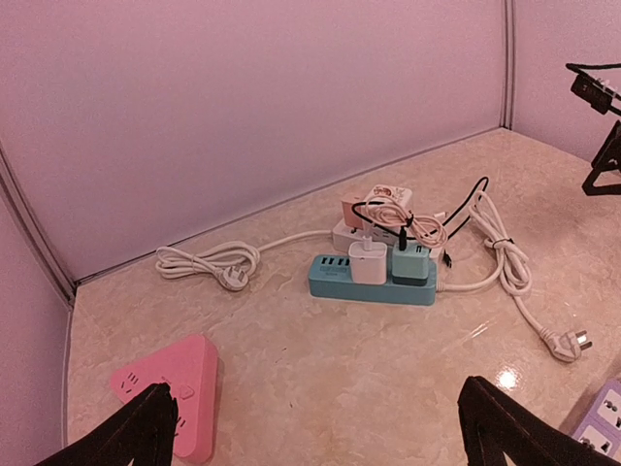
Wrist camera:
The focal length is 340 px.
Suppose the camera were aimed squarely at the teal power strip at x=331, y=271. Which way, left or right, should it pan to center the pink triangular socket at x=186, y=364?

left

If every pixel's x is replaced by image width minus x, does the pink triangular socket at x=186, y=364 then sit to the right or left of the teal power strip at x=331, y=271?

right

